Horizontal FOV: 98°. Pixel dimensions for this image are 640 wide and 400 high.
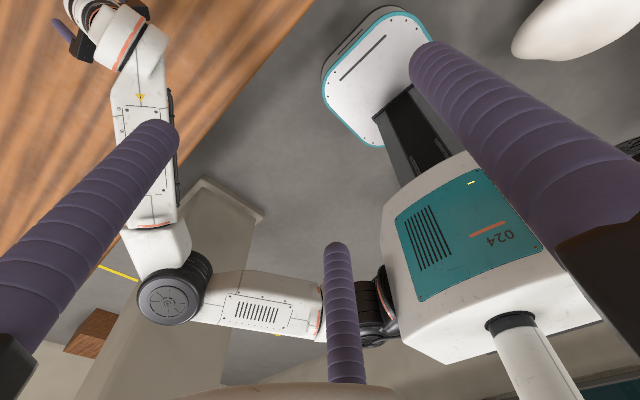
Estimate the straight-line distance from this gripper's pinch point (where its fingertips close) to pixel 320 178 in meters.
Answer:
1.75

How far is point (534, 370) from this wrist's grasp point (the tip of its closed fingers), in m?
0.41

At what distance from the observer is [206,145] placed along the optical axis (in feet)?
5.61

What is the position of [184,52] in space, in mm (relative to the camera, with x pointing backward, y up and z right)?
(-605, 320, -294)

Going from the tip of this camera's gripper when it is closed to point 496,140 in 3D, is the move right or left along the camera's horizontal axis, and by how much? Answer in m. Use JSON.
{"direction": "right", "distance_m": 0.041}

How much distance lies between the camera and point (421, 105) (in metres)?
1.10

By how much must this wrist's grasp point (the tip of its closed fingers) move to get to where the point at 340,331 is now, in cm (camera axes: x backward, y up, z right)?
(0.8, -8.1, 1.6)

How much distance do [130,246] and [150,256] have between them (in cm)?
3.3

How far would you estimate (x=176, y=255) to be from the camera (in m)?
0.46

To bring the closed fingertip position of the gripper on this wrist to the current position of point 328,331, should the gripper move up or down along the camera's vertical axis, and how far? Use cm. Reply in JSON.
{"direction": "down", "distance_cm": 8.3}

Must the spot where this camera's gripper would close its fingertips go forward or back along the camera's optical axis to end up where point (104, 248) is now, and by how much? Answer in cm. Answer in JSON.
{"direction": "back", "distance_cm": 6.0}

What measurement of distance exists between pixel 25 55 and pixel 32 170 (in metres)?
0.35

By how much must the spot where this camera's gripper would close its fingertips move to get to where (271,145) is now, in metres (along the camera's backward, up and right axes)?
(-1.578, 0.317, -0.293)

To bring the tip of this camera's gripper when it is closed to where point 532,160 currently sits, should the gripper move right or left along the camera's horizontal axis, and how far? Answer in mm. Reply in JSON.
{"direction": "right", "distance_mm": 42}

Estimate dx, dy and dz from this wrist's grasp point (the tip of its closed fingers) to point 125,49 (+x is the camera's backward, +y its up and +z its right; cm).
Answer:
(-22.3, 17.7, -24.7)

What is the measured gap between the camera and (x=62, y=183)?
0.83 m

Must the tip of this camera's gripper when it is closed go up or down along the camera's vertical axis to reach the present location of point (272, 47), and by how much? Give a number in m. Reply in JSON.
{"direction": "up", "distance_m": 0.311}

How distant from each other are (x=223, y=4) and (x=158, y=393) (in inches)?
51.39

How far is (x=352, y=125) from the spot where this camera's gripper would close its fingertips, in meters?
1.28

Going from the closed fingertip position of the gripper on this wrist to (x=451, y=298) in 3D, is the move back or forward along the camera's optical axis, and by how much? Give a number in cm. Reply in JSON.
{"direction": "forward", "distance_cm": 27.0}
